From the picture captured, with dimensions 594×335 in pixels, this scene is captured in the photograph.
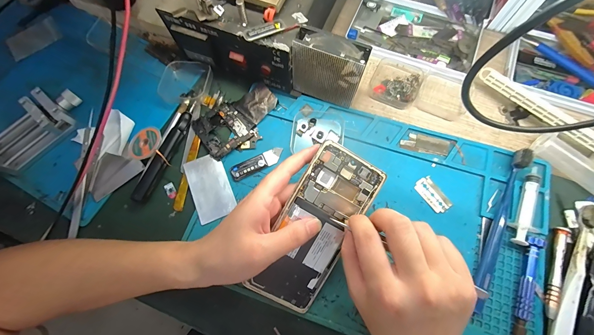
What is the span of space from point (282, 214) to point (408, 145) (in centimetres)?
18.5

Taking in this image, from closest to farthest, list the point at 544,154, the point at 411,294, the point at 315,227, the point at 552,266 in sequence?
the point at 411,294
the point at 315,227
the point at 552,266
the point at 544,154

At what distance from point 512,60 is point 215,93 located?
403mm

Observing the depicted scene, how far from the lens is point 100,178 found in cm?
32.0

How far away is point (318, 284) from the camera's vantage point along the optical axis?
0.259 m

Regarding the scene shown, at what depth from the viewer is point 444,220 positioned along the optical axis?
11.35 inches

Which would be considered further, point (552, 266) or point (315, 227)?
point (552, 266)

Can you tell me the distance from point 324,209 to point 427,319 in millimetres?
117

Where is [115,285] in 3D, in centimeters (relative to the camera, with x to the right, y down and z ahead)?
(-16.6, 10.8, 23.5)

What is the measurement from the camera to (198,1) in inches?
10.36

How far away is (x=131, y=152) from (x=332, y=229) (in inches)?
10.44

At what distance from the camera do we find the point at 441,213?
291 mm

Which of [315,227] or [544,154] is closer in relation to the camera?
[315,227]

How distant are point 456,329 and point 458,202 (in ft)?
0.487

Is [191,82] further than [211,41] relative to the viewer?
Yes

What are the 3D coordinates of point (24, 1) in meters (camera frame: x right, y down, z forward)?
(-0.431, -0.262, 0.406)

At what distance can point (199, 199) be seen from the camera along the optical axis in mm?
306

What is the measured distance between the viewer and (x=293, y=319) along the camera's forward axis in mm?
265

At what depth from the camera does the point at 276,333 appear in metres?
0.262

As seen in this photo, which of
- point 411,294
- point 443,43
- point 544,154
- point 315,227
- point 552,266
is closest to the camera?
point 411,294

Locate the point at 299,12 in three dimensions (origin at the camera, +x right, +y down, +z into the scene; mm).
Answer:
(3, -171, 284)

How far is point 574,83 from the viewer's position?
1.097ft

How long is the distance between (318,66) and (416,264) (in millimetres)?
219
